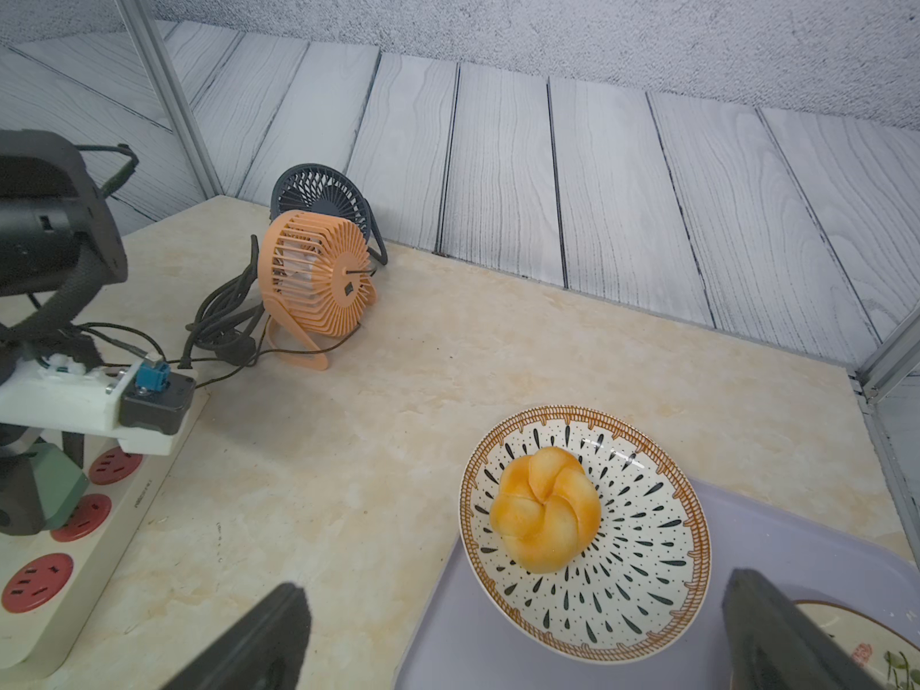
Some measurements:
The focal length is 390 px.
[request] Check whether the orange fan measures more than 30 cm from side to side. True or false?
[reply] False
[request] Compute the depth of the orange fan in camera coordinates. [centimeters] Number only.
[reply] 39.6
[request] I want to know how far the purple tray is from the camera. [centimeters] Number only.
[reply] 32.5
